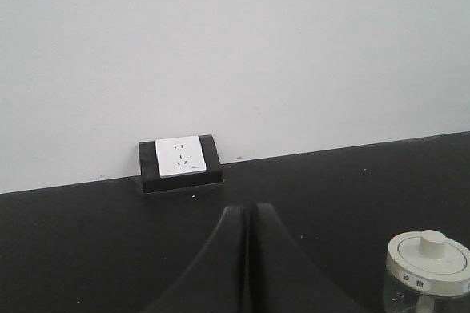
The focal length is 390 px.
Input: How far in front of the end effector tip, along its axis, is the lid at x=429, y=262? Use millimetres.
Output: About 200 mm along the axis.
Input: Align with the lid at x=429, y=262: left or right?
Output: I'd say right.
